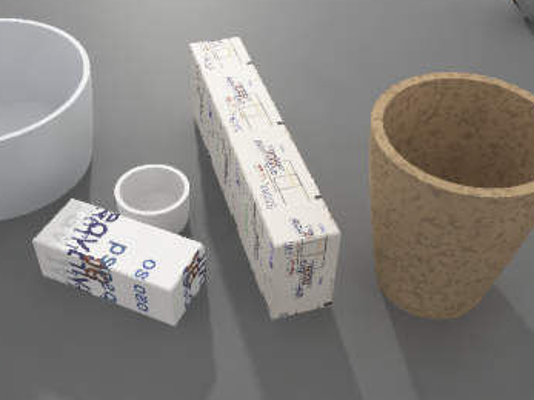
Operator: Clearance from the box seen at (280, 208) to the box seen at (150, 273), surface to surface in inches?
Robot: 0.8
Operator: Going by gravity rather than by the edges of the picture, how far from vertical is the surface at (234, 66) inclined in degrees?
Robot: 90
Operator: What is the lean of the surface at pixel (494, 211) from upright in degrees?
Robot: 5
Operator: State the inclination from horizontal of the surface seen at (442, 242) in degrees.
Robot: 82
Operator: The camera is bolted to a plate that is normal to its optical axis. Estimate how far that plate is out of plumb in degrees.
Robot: 44
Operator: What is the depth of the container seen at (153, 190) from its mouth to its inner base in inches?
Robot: 0.6
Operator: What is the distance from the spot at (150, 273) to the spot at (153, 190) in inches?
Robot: 2.9
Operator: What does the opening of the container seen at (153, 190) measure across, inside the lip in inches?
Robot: 1.2
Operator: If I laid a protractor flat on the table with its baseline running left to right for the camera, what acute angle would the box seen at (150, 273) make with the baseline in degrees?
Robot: 24
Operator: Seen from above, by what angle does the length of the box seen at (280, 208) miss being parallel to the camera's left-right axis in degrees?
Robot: 73
